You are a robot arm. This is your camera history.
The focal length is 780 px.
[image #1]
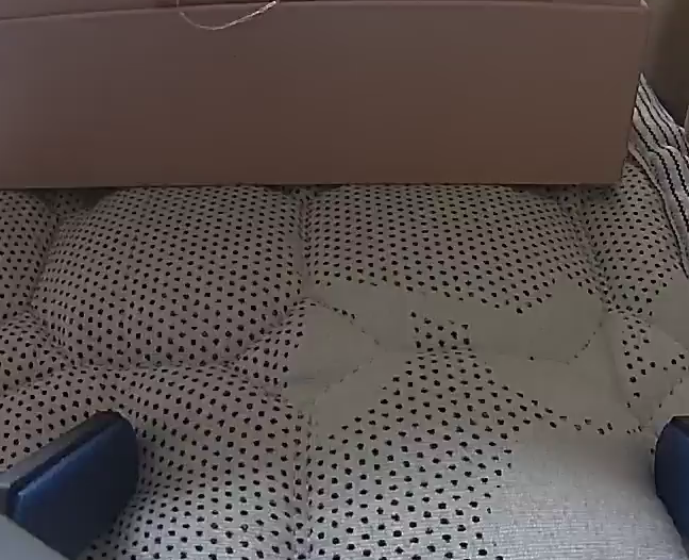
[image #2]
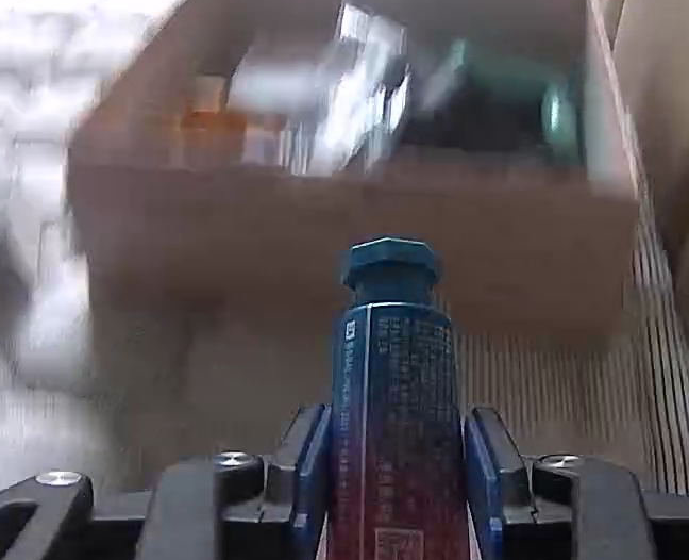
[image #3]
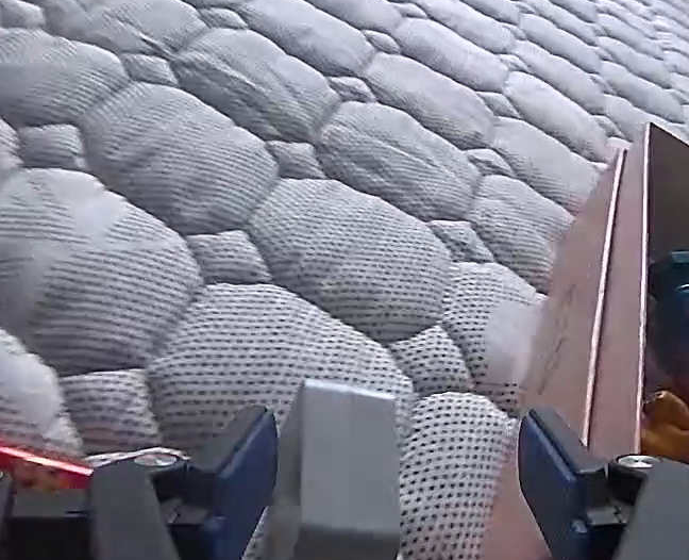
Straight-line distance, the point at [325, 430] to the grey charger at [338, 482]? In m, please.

0.014 metres

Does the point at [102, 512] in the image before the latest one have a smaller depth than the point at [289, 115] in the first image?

Yes

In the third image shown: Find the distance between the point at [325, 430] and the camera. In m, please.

0.174 metres

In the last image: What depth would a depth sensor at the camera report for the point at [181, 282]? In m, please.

0.233 metres

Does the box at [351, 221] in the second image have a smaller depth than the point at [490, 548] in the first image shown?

No

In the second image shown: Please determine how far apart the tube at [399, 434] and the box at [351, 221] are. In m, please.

0.151 metres

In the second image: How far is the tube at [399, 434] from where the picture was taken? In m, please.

0.120 metres

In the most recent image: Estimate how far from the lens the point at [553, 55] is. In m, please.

0.530 metres

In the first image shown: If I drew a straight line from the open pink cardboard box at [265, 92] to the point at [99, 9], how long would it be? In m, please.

0.047 metres

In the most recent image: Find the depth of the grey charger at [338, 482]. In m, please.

0.164 metres

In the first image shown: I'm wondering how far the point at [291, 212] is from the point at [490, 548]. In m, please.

0.109 metres

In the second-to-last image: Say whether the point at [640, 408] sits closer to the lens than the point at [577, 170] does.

Yes

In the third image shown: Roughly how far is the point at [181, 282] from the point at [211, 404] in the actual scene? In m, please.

0.045 metres

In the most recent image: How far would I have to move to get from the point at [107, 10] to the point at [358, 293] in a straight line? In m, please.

0.190 metres

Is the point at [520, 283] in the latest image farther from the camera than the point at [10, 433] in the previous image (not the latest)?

Yes

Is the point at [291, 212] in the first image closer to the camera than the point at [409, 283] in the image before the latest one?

No

